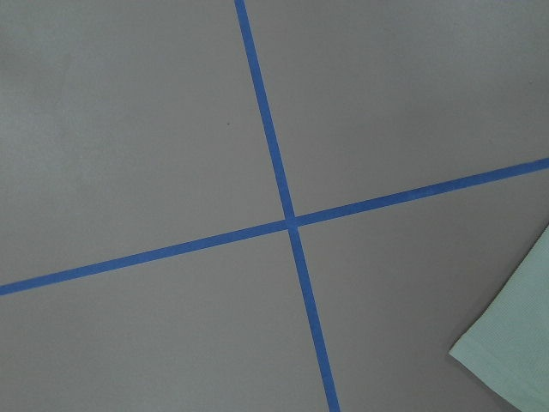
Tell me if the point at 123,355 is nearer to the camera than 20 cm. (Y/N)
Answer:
N.
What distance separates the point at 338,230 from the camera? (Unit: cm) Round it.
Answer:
39
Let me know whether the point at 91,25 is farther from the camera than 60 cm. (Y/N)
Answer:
N.
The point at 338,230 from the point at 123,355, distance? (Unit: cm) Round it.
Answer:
24
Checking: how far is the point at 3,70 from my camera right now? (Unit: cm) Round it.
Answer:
43
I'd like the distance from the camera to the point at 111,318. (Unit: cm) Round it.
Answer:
40
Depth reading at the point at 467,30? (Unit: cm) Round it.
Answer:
40
